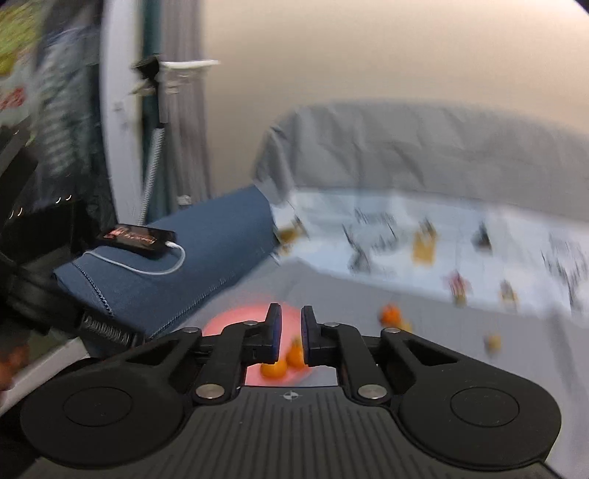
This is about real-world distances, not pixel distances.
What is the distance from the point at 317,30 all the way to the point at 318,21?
0.134 feet

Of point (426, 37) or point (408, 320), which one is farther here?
point (426, 37)

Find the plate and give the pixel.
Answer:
[245,313]

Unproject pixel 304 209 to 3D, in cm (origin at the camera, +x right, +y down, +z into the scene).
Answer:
(3.9, -11.1, 81.5)

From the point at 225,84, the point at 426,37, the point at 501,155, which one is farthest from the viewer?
the point at 225,84

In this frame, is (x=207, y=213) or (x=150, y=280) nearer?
(x=150, y=280)

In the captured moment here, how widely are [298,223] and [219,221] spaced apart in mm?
251

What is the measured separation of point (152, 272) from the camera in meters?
0.413

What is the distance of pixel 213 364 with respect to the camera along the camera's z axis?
69mm

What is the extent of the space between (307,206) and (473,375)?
0.773 m

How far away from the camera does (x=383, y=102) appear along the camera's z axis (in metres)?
0.696

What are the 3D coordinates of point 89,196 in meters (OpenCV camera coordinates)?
(-1.443, -0.361, 1.554)

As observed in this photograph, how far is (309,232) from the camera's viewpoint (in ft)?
2.736

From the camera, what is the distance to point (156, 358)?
0.075m

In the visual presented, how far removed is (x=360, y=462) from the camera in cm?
3.6

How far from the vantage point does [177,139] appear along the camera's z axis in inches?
34.55

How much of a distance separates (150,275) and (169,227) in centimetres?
16.3

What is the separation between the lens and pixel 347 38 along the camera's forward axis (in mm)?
746
